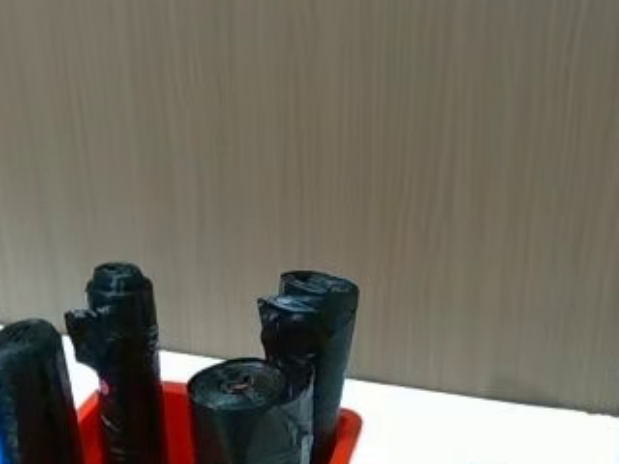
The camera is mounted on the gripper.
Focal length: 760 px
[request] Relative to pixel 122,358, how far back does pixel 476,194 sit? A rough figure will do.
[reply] 13 cm
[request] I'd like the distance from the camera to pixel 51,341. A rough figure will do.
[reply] 37 cm
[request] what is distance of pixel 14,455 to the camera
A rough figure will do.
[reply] 37 cm
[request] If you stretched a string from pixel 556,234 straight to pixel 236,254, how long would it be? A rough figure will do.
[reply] 26 cm
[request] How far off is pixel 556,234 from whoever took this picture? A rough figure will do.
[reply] 57 cm
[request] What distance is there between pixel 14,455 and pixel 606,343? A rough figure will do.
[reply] 44 cm
